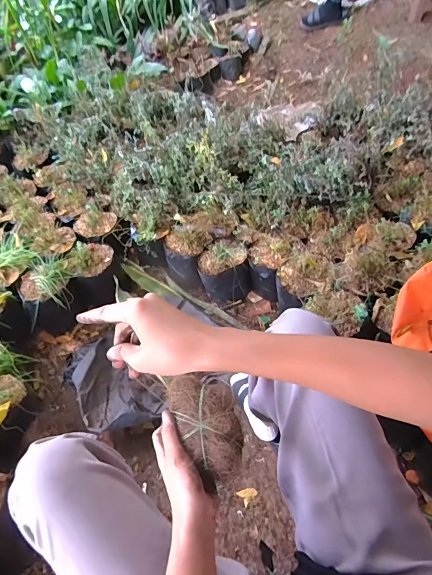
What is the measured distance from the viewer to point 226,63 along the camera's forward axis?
1.92 m

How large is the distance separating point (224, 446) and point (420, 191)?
0.92 m

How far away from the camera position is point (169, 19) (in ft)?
6.24

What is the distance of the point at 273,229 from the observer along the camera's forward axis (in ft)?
3.47

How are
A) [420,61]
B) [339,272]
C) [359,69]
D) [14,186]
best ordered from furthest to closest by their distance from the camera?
[359,69] → [420,61] → [14,186] → [339,272]

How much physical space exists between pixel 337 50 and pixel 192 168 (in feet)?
4.00

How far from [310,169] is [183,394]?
907 millimetres

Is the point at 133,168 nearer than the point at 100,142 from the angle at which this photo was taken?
Yes

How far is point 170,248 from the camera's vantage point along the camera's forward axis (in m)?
1.09

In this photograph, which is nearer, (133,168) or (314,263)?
(314,263)

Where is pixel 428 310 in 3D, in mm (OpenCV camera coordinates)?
(411, 45, 682)

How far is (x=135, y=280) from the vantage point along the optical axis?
46.50 inches

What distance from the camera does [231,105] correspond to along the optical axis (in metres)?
1.88

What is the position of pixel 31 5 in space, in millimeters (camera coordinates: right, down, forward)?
(-844, -1292, 1612)

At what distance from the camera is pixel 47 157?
1420mm

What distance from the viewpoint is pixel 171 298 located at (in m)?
1.14

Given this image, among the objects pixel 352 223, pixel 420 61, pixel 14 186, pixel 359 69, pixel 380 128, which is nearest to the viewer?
pixel 352 223

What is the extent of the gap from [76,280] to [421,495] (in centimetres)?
97.0

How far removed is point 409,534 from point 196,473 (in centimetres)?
25.6

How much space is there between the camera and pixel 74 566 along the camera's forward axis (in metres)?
0.38

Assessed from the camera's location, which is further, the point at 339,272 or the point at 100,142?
the point at 100,142

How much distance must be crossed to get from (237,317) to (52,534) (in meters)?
0.75

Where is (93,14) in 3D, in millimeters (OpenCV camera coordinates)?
(-616, -1373, 1774)
